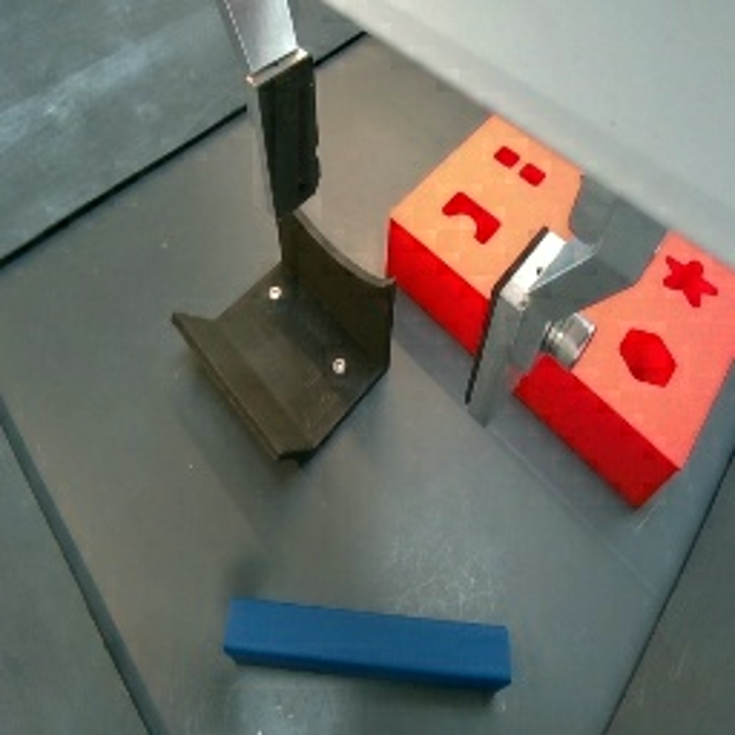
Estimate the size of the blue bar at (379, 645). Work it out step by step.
Real span ≈ 14.6 cm
Edges: (228, 629), (508, 660)
Span in the image = √((508 - 228)² + (660 - 629)²) = 282 px
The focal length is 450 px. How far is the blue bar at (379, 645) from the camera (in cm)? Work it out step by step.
Depth = focal length · real span / span in the image = 450 · 14.6 / 282 = 23.3 cm
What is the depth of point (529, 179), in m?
0.381
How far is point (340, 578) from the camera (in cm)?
27.9
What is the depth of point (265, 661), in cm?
24.5
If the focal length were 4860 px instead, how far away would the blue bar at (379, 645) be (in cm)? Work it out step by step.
Depth = focal length · real span / span in the image = 4860 · 14.6 / 282 = 251.6 cm
